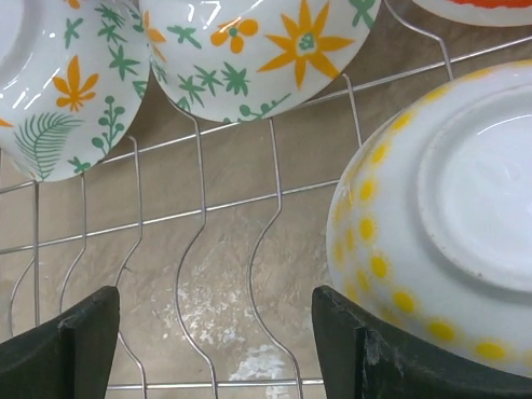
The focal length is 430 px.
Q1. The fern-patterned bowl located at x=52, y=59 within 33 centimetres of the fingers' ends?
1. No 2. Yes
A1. 2

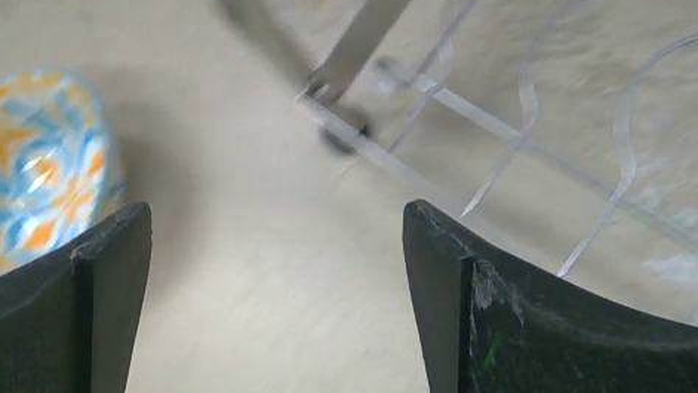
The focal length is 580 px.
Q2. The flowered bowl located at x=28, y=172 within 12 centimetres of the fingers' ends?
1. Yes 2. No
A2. 2

